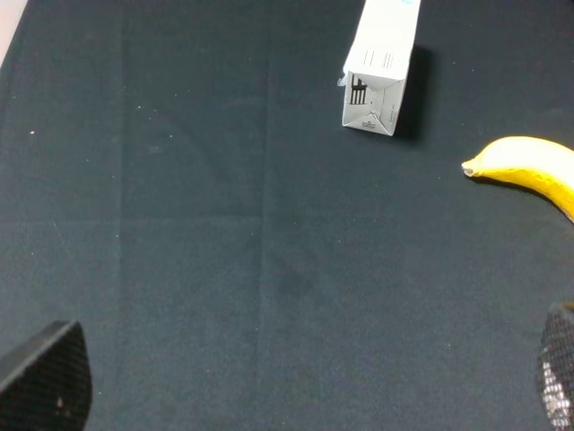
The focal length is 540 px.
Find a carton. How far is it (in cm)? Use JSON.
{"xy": [377, 72], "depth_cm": 38.6}
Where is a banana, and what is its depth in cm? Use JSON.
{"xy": [529, 171], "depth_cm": 39.4}
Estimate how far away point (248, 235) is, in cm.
39.2
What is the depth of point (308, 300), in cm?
36.7
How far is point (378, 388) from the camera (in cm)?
33.9
